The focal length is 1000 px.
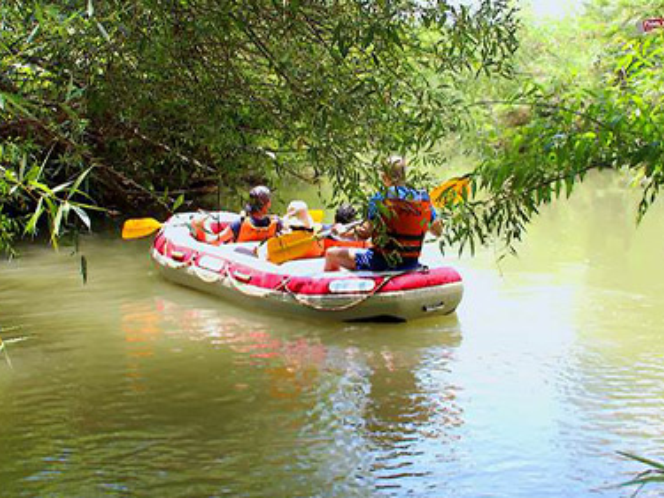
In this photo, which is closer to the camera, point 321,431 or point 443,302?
point 321,431

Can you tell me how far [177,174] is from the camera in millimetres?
4261

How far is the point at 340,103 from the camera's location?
3.77 meters

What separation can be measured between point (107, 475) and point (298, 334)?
3175mm

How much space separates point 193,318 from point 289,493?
3.94 metres

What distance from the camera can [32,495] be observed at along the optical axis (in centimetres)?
480

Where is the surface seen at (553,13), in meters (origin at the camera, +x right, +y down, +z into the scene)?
(8.00, -8.51, 36.01)

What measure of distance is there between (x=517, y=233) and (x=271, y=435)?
2279 mm

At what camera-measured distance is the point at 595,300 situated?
9.09 metres

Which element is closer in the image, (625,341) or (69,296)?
(625,341)

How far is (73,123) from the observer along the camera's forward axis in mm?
3424

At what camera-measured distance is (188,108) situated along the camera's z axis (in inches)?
152

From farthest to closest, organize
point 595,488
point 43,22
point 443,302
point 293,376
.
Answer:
1. point 443,302
2. point 293,376
3. point 595,488
4. point 43,22

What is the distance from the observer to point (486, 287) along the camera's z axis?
9.71 m

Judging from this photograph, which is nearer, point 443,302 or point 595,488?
point 595,488

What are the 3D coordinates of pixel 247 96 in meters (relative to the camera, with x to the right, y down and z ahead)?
(-0.33, -0.59, 3.88)

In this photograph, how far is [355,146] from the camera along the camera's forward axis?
3.90 meters

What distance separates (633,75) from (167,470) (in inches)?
115

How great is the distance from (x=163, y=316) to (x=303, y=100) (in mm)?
5155

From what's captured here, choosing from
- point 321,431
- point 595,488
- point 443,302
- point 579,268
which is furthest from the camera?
point 579,268

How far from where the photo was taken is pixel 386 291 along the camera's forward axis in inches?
313

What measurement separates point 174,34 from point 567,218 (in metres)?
12.9

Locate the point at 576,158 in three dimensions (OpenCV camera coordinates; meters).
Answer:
(0.84, -0.31, 3.44)
